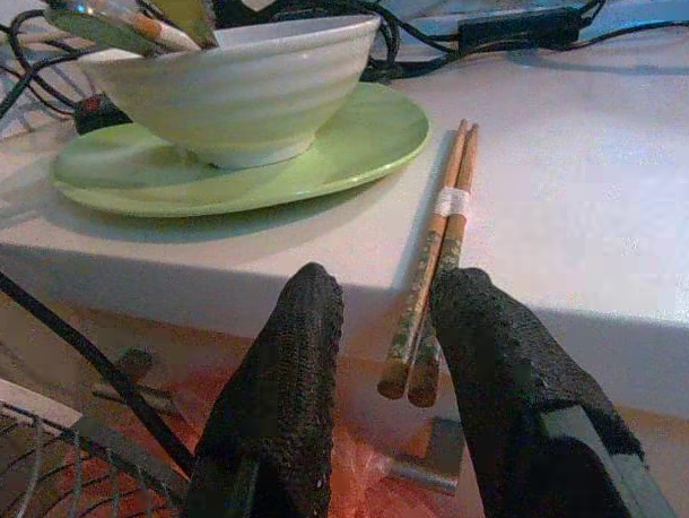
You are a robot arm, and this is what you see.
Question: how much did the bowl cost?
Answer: i can't tell the price from a photo.

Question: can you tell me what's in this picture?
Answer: a white bowl on a green plate sits on a white surface next to a pair of wooden chopsticks, with dark gripper fingers reaching in and black cables around.

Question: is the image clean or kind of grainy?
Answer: kind of grainy

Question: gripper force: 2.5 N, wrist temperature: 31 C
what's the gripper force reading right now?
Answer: 2.5 N

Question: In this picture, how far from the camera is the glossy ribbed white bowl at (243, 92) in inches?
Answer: The distance between the camera and the glossy ribbed white bowl at (243, 92) comes out to 8.3 inches.

